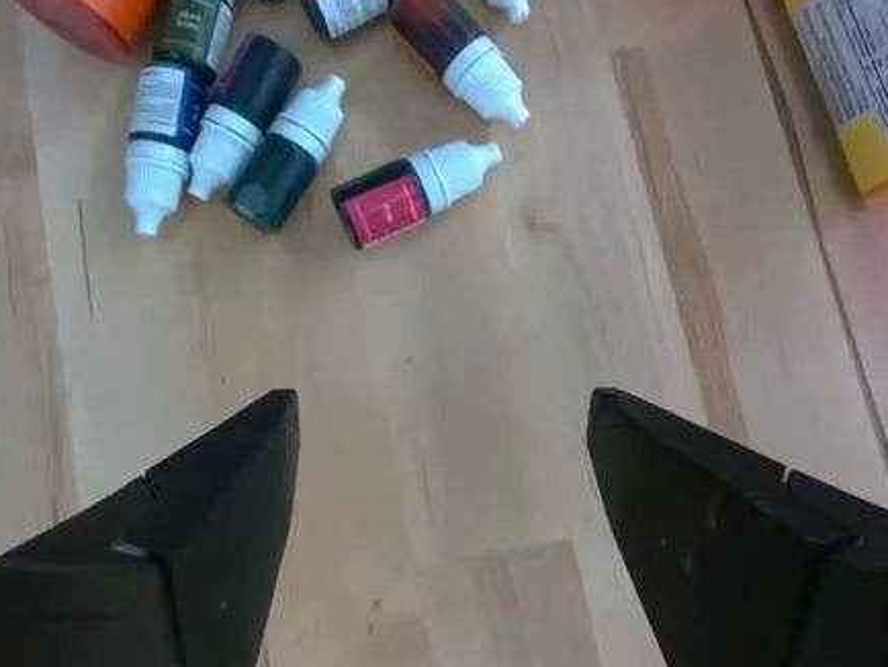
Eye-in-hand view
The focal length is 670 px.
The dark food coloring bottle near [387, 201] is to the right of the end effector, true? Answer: no
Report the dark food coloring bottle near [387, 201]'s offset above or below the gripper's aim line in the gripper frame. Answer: 0.8 in up
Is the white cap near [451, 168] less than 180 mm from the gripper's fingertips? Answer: yes
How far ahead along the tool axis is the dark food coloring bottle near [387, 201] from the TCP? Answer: ~3.2 in
